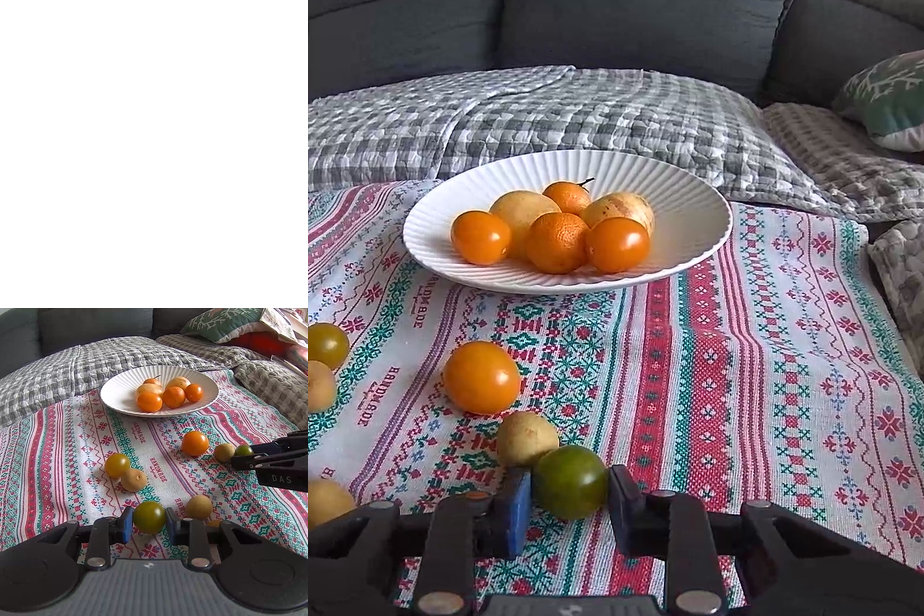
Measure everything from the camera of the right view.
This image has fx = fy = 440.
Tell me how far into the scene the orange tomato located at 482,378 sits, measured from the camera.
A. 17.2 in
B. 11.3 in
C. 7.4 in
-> C
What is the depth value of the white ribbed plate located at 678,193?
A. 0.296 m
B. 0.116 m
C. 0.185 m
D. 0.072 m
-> A
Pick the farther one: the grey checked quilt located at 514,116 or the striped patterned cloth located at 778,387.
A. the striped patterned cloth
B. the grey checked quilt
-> B
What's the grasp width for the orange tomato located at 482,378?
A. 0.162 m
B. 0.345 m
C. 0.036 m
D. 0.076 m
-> C
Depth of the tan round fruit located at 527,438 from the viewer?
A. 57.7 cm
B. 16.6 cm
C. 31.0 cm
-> B
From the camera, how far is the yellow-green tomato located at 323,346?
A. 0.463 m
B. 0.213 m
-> B
